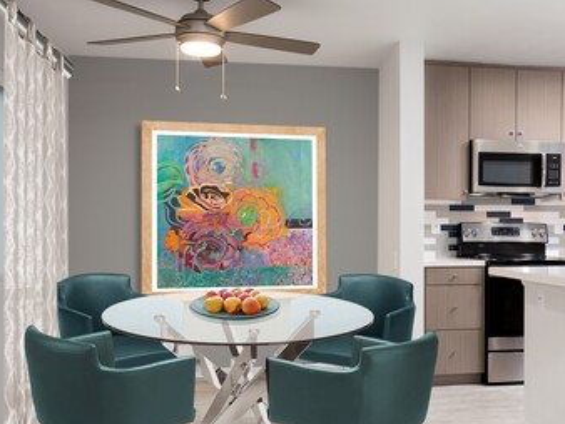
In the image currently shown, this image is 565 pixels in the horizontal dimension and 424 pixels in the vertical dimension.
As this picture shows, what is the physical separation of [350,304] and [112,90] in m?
2.92

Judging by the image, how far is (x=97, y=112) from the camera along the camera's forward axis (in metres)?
5.52

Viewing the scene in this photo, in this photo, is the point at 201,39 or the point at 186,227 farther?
the point at 186,227

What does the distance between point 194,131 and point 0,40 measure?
1535mm

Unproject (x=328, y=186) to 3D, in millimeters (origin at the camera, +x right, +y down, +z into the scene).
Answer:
(375, -204, 5610)

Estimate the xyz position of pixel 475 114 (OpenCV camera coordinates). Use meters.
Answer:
(1.51, -0.77, 5.39)

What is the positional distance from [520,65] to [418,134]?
1231mm

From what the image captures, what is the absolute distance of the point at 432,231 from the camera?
223 inches

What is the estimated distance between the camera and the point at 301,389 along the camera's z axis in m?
2.53

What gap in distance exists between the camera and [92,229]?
18.0 feet

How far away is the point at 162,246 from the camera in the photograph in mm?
5463

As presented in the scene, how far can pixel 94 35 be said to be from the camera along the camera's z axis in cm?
499

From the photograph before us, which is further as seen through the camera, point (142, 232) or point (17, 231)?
point (142, 232)

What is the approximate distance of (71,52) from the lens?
5.43 metres

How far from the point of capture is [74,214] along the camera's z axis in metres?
5.49

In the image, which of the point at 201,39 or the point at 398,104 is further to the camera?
the point at 398,104

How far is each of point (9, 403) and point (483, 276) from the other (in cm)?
323

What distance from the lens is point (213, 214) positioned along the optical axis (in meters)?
5.49

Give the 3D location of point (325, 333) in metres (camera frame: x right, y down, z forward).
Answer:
(0.17, 0.49, 2.79)

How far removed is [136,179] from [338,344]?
2356mm

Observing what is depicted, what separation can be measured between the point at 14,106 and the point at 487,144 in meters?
3.23
